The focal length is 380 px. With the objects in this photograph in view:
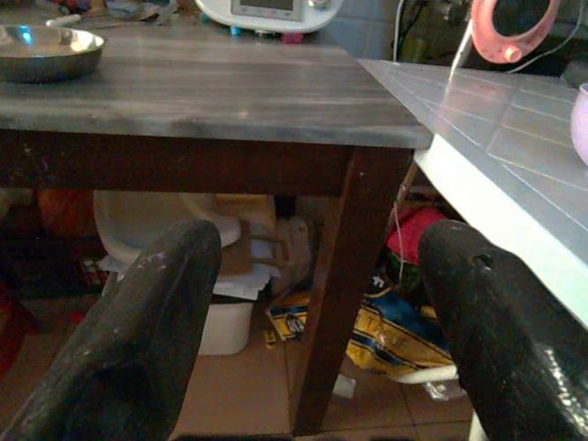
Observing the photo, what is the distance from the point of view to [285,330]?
88.6cm

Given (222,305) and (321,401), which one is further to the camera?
(222,305)

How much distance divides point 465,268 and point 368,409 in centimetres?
88.0

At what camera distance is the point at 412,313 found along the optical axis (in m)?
0.889

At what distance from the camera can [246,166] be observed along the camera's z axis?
377mm

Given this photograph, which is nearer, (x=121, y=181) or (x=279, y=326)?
(x=121, y=181)

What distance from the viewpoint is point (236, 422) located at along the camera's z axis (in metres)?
0.790

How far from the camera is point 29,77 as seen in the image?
1.154 ft

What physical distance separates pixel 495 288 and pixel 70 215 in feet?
3.388

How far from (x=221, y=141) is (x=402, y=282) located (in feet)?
2.302

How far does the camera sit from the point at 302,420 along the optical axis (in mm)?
723

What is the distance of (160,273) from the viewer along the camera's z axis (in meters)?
0.071

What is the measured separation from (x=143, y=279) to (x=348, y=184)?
0.340 metres

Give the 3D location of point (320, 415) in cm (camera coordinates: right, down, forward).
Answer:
(4.3, 37.7, 71.6)

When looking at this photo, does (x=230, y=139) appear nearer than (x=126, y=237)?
Yes

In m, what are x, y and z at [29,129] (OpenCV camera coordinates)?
(-0.235, -0.080, 0.324)

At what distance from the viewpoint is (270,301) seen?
0.999 meters

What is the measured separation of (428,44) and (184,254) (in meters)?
0.883

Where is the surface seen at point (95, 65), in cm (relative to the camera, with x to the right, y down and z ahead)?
(-21.7, -16.6, 39.6)

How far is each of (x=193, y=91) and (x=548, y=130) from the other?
1.263 feet

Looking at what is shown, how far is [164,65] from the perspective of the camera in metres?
0.463

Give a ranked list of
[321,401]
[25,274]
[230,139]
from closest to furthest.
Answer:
1. [230,139]
2. [321,401]
3. [25,274]

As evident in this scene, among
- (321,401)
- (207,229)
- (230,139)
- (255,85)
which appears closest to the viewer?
(207,229)
